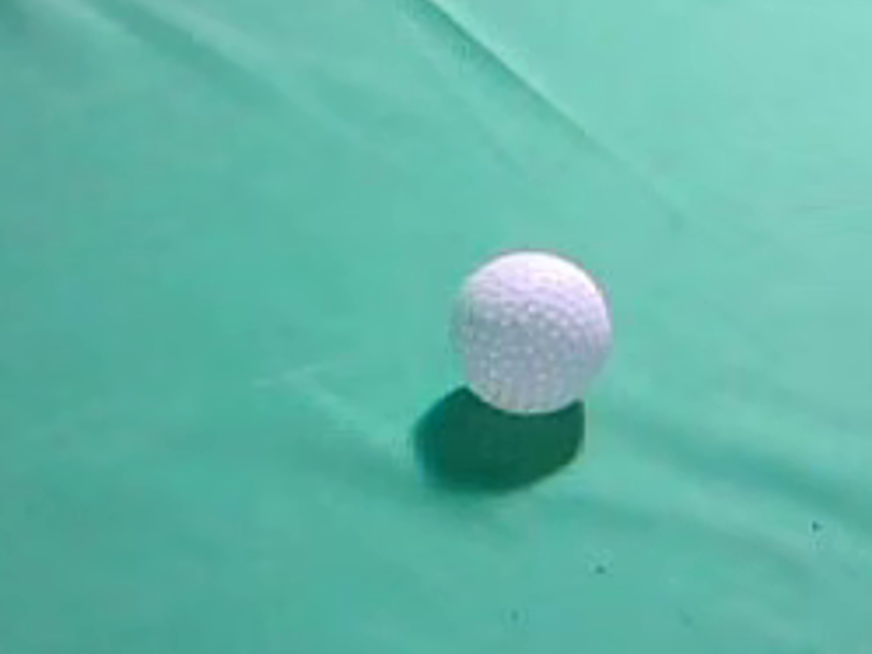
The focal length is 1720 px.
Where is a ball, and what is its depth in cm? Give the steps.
Position in the image: (530, 323)
Opposite edges: (511, 257), (556, 412)
Apparent span = sqrt((556 - 511)^2 + (412 - 257)^2) = 161 px
True span: about 3.9 cm
Depth = focal length * true span / apparent span = 1720 * 3.9 / 161 = 41.7 cm
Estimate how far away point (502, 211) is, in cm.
51.3
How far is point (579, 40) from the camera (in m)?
0.608
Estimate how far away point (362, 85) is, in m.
0.577
